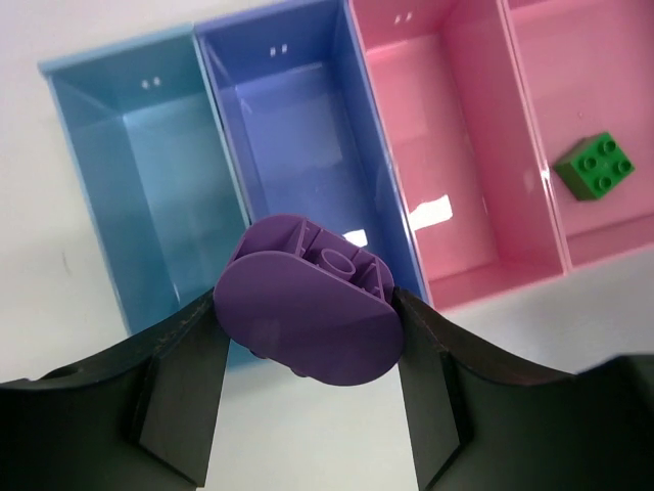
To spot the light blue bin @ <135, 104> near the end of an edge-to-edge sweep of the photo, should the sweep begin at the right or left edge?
Right
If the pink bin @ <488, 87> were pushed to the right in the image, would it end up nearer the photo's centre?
No
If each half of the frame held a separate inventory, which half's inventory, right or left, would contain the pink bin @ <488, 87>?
Right
